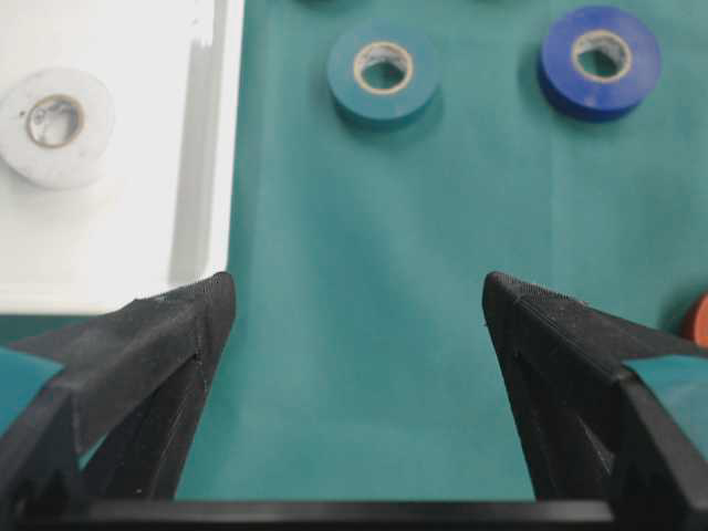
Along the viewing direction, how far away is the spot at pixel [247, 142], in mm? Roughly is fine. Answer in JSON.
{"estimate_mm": 454}
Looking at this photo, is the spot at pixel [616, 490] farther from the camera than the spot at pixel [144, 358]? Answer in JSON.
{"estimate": false}
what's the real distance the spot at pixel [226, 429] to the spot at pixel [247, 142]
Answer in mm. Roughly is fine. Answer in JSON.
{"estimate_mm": 180}
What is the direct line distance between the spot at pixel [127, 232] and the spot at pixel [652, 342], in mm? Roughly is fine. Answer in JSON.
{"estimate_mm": 378}
